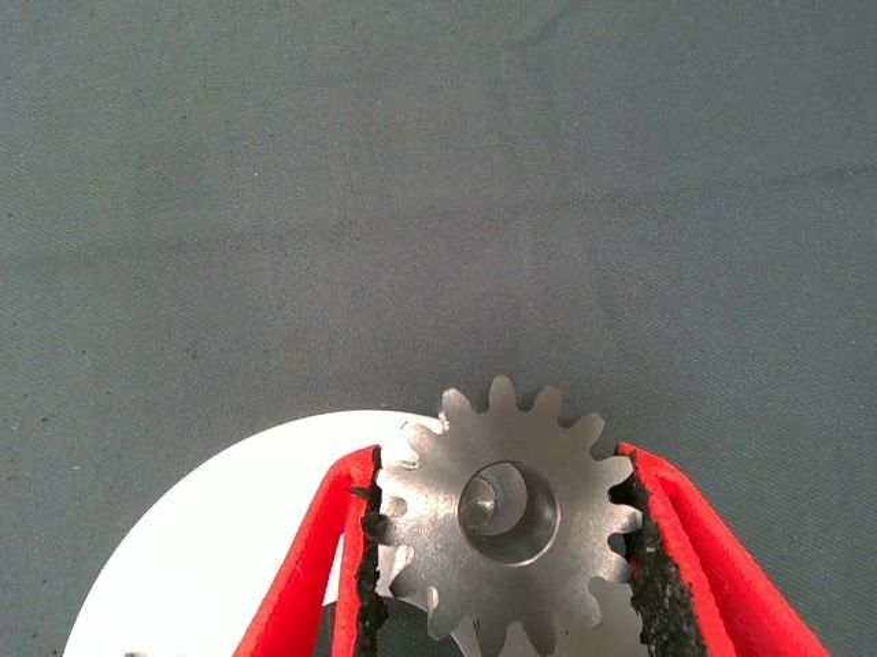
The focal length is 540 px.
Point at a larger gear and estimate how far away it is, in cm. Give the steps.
Position in the image: (473, 557)
Opposite edges: (388, 522), (638, 511)
Size in pixels = sqrt((638 - 388)**2 + (522 - 511)**2) = 250 px
True size ~ 3.8 cm
Distance = focal length * true size / size in pixels = 540 * 3.8 / 250 = 8.2 cm
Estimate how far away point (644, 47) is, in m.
0.172
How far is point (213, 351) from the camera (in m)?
0.142
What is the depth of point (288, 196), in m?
0.151
